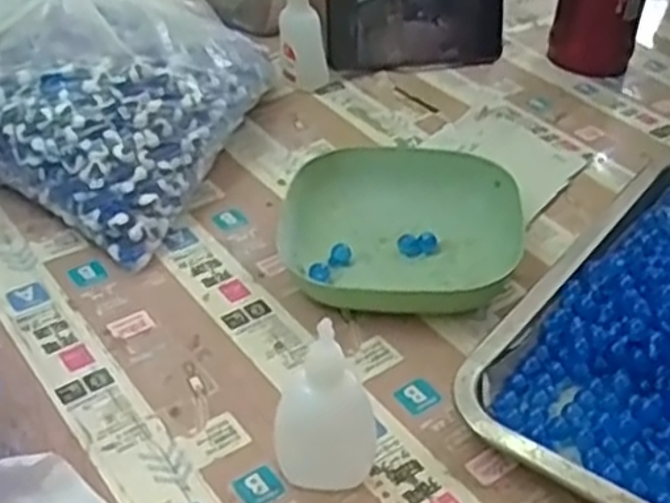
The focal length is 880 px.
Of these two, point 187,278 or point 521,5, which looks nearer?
point 187,278

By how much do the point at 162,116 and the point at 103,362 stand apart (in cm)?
16.4

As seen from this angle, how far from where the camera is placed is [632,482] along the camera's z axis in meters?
0.395

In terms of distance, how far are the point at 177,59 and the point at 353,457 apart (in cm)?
30.3

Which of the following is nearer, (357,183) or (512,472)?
(512,472)

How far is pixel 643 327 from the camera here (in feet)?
1.491

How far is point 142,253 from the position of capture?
53.2cm

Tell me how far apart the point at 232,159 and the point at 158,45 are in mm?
99

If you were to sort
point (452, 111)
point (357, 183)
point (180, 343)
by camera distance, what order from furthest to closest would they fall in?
point (452, 111)
point (357, 183)
point (180, 343)

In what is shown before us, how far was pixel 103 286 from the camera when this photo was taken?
0.524m

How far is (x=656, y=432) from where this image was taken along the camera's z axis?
41.7 cm

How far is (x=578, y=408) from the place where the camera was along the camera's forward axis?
0.434 meters

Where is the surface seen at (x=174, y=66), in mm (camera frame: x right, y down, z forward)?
(-102, -118, 570)

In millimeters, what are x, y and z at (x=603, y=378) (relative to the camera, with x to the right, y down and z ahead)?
(139, 66, 446)

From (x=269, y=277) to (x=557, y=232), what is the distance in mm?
189

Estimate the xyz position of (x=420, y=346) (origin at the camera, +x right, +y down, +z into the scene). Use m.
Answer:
(0.047, 0.053, 0.485)

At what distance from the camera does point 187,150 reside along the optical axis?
0.562m

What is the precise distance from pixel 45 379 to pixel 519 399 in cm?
24.3

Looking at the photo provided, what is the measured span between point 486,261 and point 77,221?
248 millimetres

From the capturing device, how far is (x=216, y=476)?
1.366ft

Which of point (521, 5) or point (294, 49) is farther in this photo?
point (521, 5)

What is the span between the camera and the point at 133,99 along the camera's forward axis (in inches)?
21.49

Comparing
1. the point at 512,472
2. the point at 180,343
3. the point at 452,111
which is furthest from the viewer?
the point at 452,111
